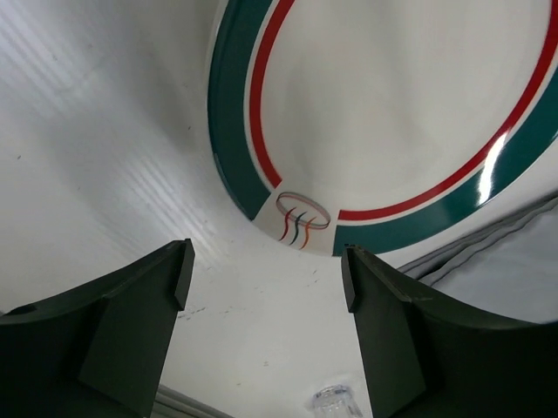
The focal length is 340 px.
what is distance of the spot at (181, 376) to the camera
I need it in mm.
303

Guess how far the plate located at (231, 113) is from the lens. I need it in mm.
142

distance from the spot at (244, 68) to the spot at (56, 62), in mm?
71

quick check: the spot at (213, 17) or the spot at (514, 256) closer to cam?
spot at (213, 17)

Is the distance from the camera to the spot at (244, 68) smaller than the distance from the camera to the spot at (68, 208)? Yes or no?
yes

